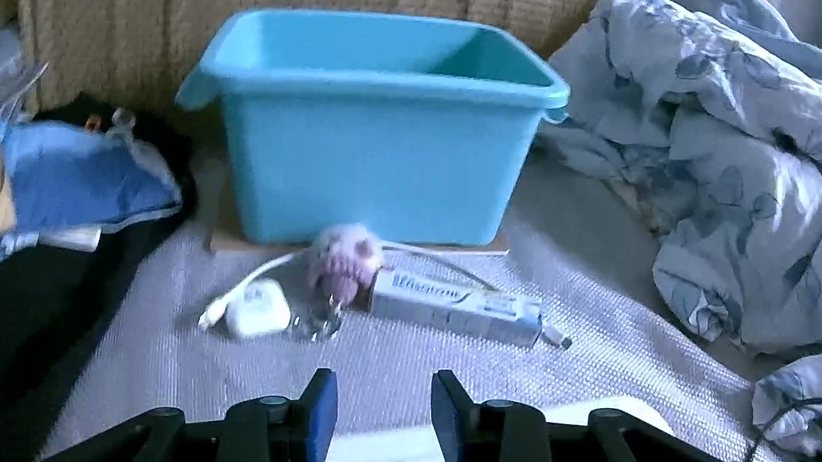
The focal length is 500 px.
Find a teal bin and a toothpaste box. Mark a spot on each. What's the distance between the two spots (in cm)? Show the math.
Teal bin: pixel (401, 125), depth ≈ 32.9 cm
Toothpaste box: pixel (500, 317), depth ≈ 33.2 cm
Gap in the image plane ≈ 14.7 cm
Depth gap = 33.2 - 32.9 = 0.3 cm
Distance = √(gap in the image plane² + depth gap²) = √(14.7² + 0.3²) = 14.7 cm
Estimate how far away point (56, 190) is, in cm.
32.8
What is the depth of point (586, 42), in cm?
45.8
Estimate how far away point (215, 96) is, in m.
0.33
